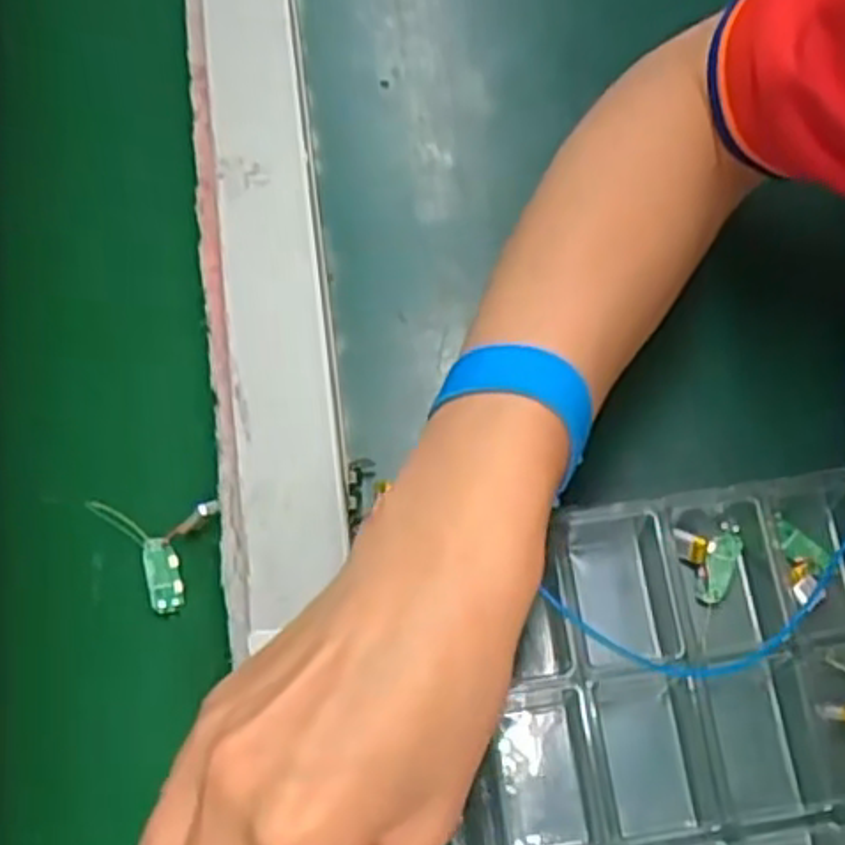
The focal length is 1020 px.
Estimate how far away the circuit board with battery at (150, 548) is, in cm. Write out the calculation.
Opposite edges: (85, 506), (220, 506)
Physical size ≈ 5.0 cm
Size in the image = 220 - 85 = 135 px
Depth = focal length * physical size / size in the image = 1020 * 5.0 / 135 = 37.8 cm
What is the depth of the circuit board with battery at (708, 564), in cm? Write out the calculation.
Opposite edges: (721, 523), (721, 602)
Physical size ≈ 2.9 cm
Size in the image = 602 - 523 = 79 px
Depth = focal length * physical size / size in the image = 1020 * 2.9 / 79 = 37.4 cm
